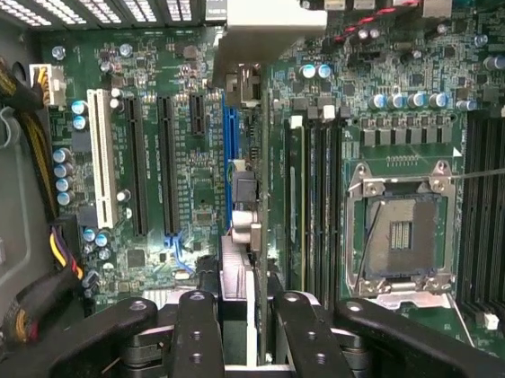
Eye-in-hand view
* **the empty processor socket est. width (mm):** 45
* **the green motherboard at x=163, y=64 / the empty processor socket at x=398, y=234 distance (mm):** 196
